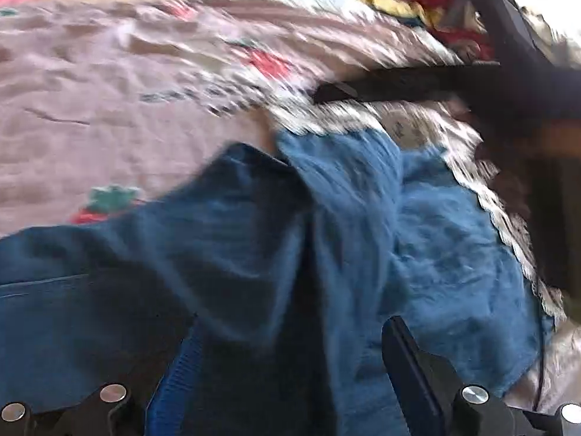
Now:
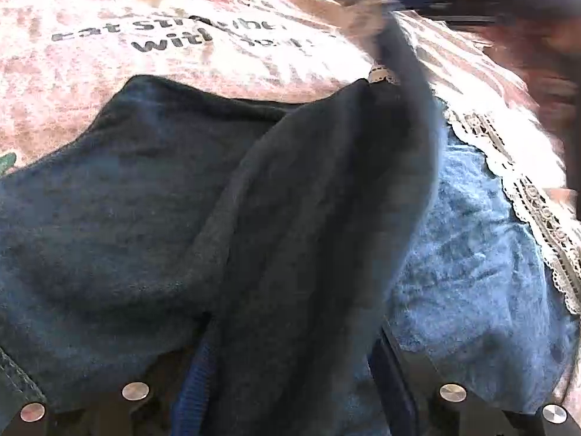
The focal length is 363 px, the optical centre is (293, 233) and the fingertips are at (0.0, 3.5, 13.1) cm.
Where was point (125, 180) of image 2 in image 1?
[230, 215]
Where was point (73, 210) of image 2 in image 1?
[200, 232]
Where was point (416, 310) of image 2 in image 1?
[418, 302]
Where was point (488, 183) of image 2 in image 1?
[478, 216]
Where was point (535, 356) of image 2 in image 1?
[511, 339]
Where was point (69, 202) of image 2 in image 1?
[195, 227]
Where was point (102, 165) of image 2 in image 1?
[212, 203]
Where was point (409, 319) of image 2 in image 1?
[413, 307]
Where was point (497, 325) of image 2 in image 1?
[479, 314]
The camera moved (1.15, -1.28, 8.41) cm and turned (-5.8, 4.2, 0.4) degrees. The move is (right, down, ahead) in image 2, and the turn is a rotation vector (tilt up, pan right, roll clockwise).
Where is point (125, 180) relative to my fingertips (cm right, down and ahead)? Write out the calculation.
Match in image 1: (230, 215)
Lens distortion: too large to triangulate
Depth ~ 13.1 cm
Right of the camera ~ -6.6 cm
Down from the camera ~ -2.1 cm
From the fingertips = (right, down, depth) - fingertips = (-6.6, -2.1, 13.1) - (0.0, 3.5, 13.1) = (-6.6, -5.6, 0.0) cm
Between the fingers? no
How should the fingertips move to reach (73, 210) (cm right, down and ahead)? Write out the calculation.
Match in image 1: (200, 232)
Lens distortion: too large to triangulate
Depth ~ 11.4 cm
Right of the camera ~ -8.0 cm
Down from the camera ~ -0.8 cm
From the fingertips = (right, down, depth) - fingertips = (-8.0, -0.8, 11.4) - (0.0, 3.5, 13.1) = (-8.0, -4.3, -1.7) cm
Between the fingers? no
